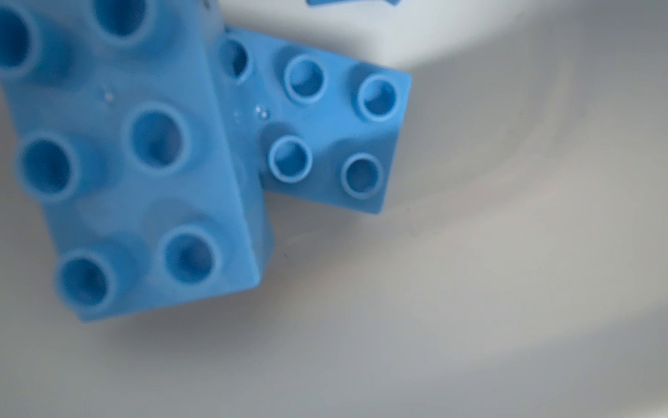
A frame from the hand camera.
* **larger camera distance pixel 392,124 or pixel 492,107:** pixel 492,107
* **direct distance pixel 492,107–pixel 568,67:** 20mm
* **pixel 568,67 z distance from camera:** 86mm
* **pixel 597,7 distance from viewpoint:** 81mm
* **measured depth of pixel 645,12:** 74mm
* **pixel 570,94 camera range:** 87mm
* **pixel 390,47 depth:** 84mm
* **real distance pixel 390,47 to pixel 392,124:** 27mm
